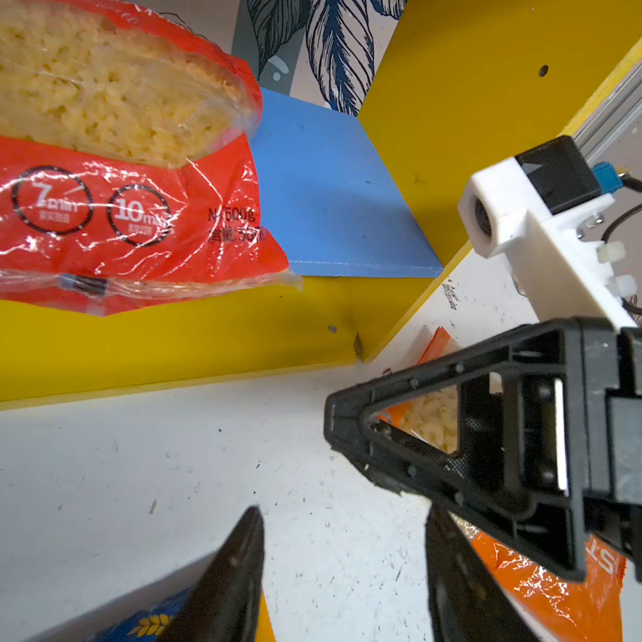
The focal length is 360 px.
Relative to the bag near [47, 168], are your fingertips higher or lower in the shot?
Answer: The fingertips are lower in the shot.
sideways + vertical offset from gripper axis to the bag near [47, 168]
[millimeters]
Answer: It's 101 millimeters left and 74 millimeters up in the gripper's frame.
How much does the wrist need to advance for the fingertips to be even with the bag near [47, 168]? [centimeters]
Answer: Approx. 6.8 centimeters.
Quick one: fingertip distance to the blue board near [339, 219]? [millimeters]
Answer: 203 millimeters, roughly.
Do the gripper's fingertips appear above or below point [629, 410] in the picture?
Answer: The gripper's fingertips appear below point [629, 410] in the picture.
